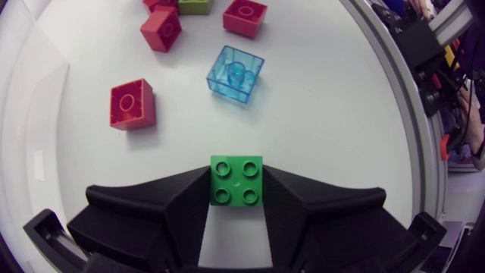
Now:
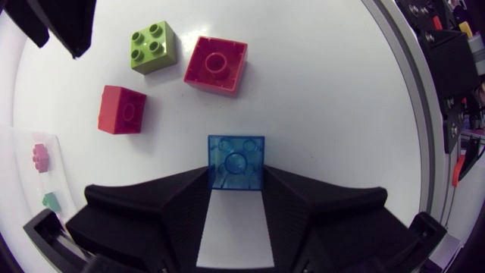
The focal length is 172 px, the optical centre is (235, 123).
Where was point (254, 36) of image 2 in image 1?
[269, 12]
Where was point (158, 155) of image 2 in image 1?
[180, 69]
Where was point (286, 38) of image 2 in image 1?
[291, 17]
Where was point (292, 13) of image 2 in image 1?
[297, 6]
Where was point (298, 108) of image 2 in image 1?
[297, 55]
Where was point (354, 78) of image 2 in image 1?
[339, 50]
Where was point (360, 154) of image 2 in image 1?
[349, 101]
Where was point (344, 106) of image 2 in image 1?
[332, 63]
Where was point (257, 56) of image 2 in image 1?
[270, 22]
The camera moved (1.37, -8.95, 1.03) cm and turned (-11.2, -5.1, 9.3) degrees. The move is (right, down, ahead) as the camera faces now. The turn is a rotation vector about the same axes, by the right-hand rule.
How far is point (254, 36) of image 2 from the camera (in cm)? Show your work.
Match in image 1: (269, 12)
Lens distortion: too large to triangulate
Depth by eye: about 11.7 cm
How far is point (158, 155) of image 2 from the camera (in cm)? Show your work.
Match in image 1: (180, 69)
Lens distortion: too large to triangulate
Depth by eye: about 12.0 cm
